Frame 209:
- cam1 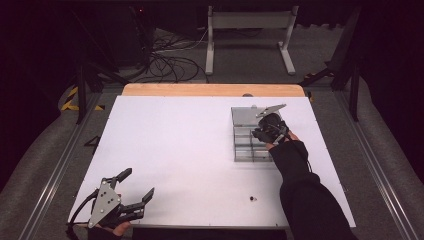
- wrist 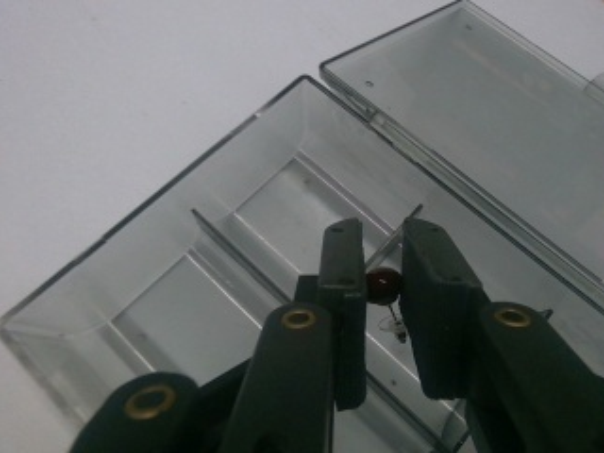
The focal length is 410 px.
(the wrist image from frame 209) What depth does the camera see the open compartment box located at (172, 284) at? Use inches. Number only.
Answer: 6.4
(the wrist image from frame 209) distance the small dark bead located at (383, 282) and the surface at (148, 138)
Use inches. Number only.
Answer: 5.6
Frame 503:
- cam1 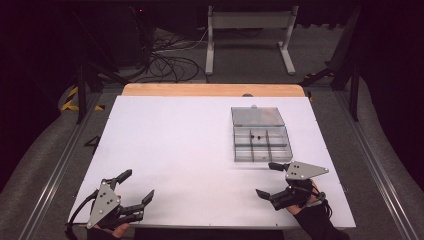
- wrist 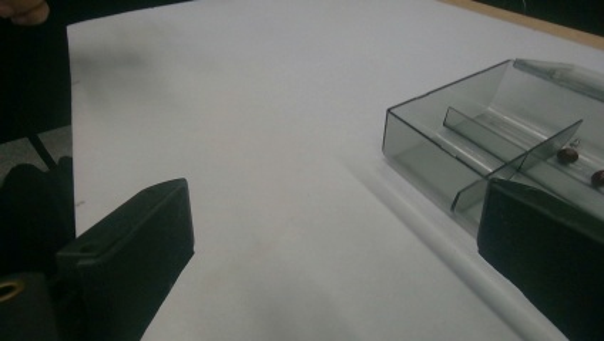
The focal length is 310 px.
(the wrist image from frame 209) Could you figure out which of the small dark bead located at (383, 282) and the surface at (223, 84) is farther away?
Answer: surface at (223, 84)
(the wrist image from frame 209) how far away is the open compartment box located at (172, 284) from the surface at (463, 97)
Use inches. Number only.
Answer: 6.2
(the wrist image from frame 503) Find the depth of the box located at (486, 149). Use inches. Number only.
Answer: 8.4
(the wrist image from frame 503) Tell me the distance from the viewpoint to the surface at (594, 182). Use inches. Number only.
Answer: 7.6
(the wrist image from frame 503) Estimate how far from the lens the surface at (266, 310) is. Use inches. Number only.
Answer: 5.9
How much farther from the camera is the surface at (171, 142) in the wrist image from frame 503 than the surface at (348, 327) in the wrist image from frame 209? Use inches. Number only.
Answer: 6.8
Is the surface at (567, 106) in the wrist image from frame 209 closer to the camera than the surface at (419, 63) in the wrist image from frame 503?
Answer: Yes
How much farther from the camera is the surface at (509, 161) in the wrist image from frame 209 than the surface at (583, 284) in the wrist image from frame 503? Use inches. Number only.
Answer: 4.7
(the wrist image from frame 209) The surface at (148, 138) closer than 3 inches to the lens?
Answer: No
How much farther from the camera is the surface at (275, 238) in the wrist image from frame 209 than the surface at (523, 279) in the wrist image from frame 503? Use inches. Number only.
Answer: 3.6
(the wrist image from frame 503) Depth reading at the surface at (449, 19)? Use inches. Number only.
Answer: 16.3
